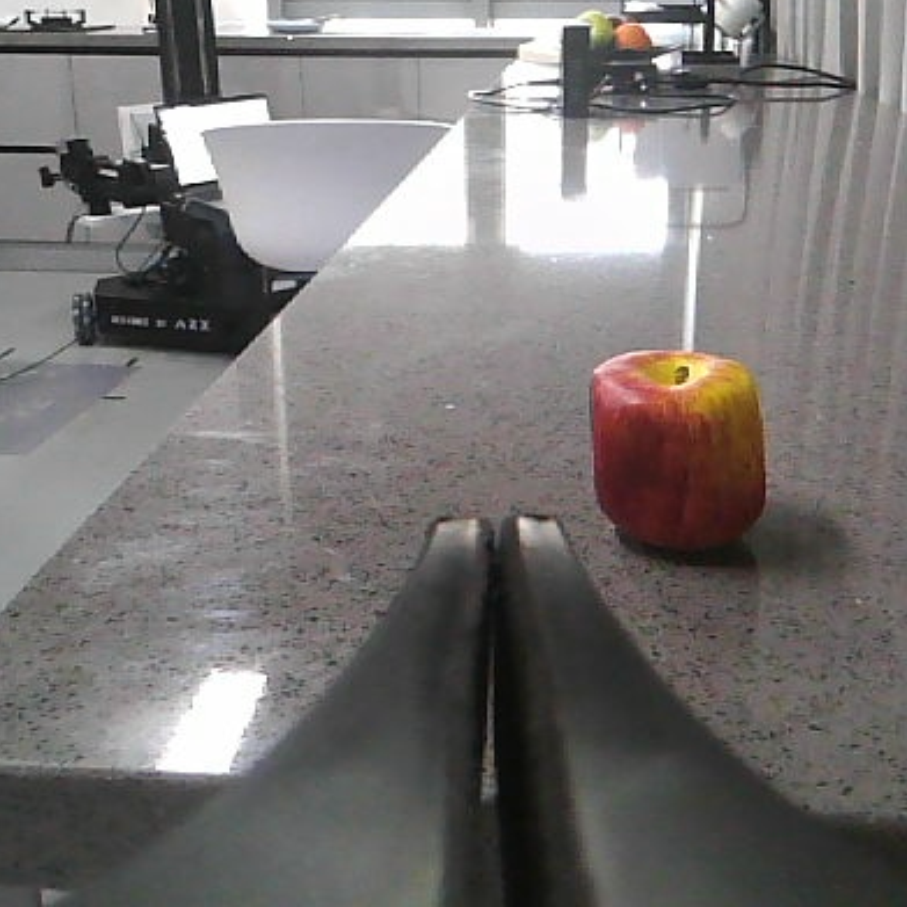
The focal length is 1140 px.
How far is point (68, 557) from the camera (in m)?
0.401
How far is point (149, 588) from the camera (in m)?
0.380
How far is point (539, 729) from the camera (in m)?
0.084
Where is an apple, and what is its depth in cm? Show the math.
Pixel: (678, 425)
Edges: (678, 351), (678, 548)
Apparent size = 548 - 351 = 197 px
Actual size ≈ 7.0 cm
Depth = focal length × actual size / apparent size = 1140 × 7.0 / 197 = 40.5 cm
